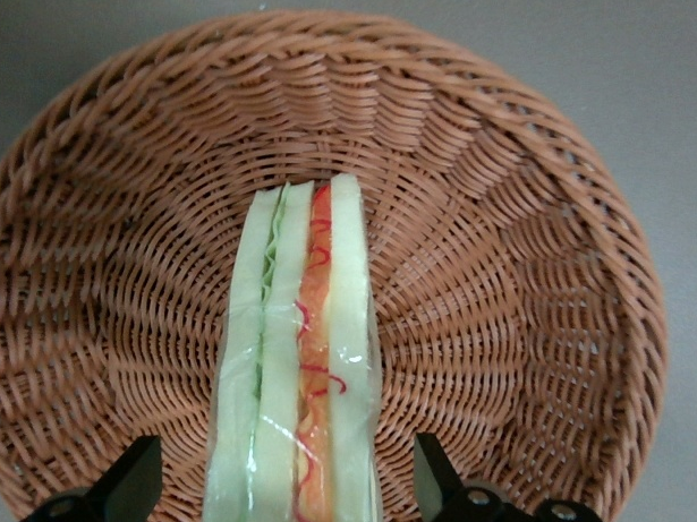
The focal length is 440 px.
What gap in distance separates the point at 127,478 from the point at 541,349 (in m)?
0.18

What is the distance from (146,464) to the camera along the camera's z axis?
0.419ft

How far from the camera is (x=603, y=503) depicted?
0.601 feet

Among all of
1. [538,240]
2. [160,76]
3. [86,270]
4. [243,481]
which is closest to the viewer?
[243,481]

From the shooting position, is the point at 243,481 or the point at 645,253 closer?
the point at 243,481

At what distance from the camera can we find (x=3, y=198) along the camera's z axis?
166 millimetres

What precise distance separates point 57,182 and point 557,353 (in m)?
0.23

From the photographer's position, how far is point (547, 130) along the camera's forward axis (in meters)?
0.15

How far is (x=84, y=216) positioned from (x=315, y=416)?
13.9 centimetres

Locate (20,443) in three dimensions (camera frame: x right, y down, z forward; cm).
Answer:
(-14.9, 8.3, 19.8)

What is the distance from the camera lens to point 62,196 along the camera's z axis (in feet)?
0.59

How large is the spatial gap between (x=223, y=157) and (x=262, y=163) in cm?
1.8

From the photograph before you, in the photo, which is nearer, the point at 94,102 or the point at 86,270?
the point at 94,102

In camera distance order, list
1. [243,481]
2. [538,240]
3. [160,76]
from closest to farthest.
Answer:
[243,481] → [160,76] → [538,240]

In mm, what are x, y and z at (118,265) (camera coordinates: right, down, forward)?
(-112, 2, 214)

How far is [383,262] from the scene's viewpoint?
207 millimetres

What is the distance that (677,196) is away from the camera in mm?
211

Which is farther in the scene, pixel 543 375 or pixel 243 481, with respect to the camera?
pixel 543 375

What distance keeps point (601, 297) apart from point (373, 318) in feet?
0.30

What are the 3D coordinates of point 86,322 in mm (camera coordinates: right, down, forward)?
(-131, 31, 218)

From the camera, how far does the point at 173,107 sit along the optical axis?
0.558ft

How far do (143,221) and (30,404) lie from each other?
9.9 centimetres

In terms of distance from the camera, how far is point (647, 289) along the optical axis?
16.3 centimetres
